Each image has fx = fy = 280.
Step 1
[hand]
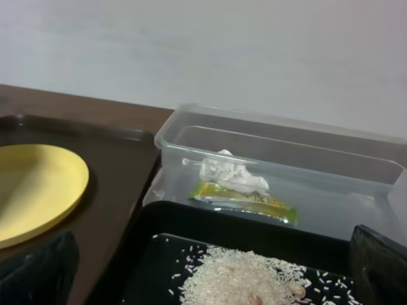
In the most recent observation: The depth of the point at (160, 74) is 0.586 m.
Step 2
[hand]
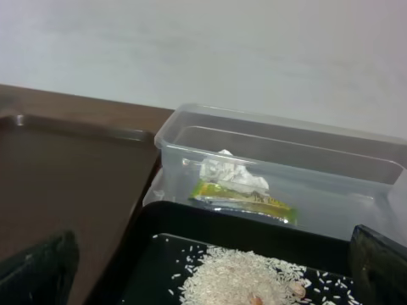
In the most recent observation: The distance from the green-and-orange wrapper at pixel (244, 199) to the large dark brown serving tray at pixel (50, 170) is 0.277 m.
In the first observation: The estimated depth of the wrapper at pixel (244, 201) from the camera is 0.337 m.
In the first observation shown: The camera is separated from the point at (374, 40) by 0.490 m.
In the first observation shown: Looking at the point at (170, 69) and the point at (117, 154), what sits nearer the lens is the point at (117, 154).
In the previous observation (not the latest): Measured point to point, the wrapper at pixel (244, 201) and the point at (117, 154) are 0.224 m apart.
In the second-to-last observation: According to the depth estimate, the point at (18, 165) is 0.388 m from the camera.
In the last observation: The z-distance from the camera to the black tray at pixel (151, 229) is 0.301 m.
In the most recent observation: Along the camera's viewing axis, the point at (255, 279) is 0.271 m out.
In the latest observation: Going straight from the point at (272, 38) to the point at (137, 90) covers 0.303 m.
